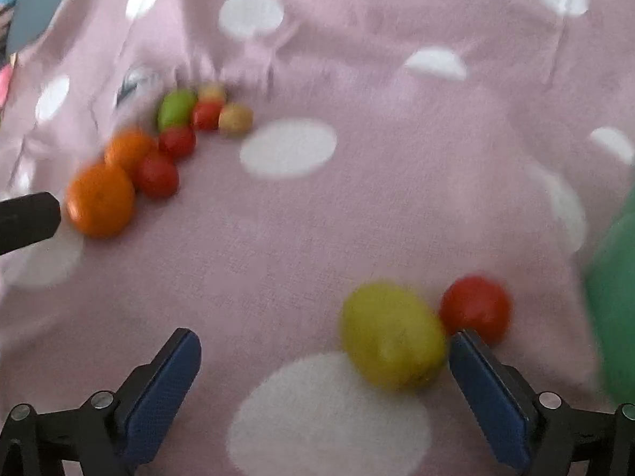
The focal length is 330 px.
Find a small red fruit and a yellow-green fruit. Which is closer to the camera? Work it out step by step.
Small red fruit: pixel (176, 142), depth ≈ 21.5 cm
Yellow-green fruit: pixel (393, 337), depth ≈ 11.1 cm
Depths: 11.1 < 21.5
Closer: yellow-green fruit
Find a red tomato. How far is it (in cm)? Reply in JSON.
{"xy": [476, 304], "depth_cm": 11.6}
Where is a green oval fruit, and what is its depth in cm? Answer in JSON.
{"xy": [176, 108], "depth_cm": 23.7}
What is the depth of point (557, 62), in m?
0.232
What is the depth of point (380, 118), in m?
0.242
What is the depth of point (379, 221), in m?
0.181
